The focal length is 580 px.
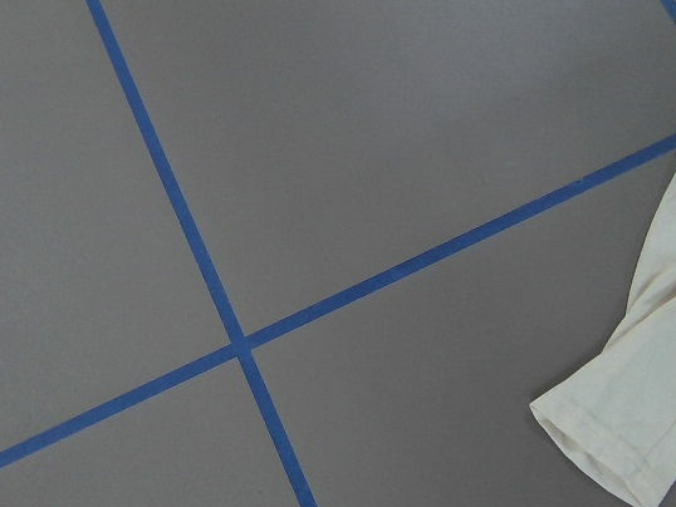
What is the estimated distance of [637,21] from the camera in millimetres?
441

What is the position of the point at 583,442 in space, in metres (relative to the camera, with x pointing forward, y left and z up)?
(0.363, -0.156, -0.120)

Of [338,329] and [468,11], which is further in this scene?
[468,11]

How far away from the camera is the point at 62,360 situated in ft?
1.311

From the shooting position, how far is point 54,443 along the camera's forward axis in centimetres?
38.6

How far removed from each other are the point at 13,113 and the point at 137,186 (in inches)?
4.56

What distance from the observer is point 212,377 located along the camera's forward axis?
39.2 cm

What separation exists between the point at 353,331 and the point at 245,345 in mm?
74

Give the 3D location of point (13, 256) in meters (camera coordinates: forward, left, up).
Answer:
(0.420, 0.230, -0.002)

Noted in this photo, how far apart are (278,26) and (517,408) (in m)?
0.329

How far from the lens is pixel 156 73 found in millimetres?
450

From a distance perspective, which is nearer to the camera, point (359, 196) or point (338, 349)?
point (338, 349)

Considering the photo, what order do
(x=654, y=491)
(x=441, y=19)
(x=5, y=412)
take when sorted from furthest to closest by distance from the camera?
(x=441, y=19) → (x=5, y=412) → (x=654, y=491)

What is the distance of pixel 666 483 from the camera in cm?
35.6

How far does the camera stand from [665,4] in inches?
17.46

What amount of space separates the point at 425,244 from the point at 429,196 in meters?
0.035

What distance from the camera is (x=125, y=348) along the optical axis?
0.399 m

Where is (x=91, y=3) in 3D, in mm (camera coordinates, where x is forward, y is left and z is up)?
(468, 193, 196)

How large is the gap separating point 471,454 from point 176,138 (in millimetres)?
304

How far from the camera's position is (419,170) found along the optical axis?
42.0 cm

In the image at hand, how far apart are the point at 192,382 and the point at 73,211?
0.153m

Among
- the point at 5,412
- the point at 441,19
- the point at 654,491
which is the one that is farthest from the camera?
the point at 441,19

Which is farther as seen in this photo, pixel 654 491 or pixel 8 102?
pixel 8 102
